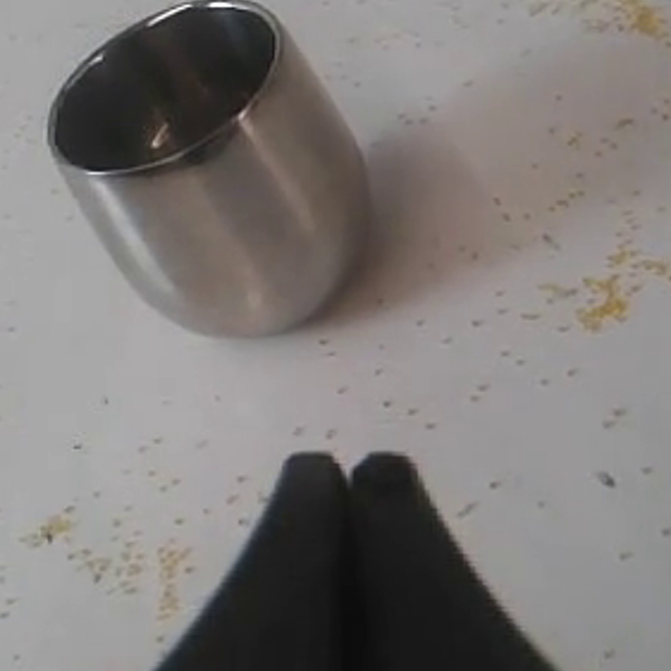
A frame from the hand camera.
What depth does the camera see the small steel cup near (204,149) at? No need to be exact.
Somewhere near 11 inches.
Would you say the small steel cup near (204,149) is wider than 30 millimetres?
Yes
